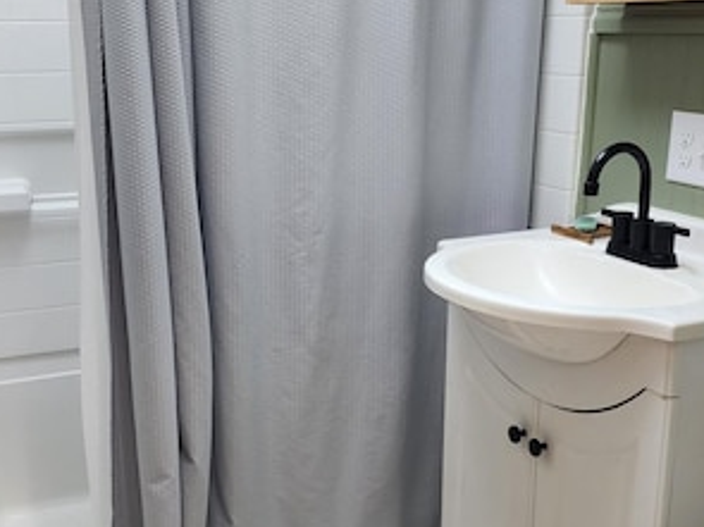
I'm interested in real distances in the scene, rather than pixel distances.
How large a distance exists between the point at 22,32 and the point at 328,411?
3.92ft

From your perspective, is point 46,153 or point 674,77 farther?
point 46,153

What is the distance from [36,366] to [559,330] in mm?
1592

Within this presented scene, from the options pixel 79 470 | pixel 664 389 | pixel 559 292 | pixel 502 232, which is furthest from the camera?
pixel 79 470

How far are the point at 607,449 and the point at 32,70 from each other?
5.43 ft

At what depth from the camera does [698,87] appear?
178 centimetres

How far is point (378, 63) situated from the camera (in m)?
1.93

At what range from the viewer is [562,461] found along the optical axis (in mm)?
1636

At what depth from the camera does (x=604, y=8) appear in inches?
76.8

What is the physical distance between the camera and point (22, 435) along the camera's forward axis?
2.50 metres

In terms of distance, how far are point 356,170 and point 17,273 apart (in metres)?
1.05

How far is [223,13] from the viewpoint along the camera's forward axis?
5.77ft

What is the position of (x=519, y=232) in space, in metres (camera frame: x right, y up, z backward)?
(0.34, 0.06, -2.02)

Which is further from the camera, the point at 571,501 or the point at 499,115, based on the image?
the point at 499,115

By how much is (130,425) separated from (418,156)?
782mm

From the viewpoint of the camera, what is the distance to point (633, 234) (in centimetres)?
174

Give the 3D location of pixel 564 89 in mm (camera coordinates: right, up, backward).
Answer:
(440, 359, -2088)

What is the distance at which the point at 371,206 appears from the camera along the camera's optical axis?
6.52ft

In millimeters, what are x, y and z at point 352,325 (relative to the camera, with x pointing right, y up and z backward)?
(-1, -129, -2022)

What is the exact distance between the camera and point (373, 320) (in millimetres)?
2039

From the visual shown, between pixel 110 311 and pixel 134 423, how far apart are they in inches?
8.8

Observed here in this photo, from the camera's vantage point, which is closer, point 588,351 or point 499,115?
point 588,351

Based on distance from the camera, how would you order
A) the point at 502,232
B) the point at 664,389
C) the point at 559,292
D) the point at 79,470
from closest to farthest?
the point at 664,389
the point at 559,292
the point at 502,232
the point at 79,470
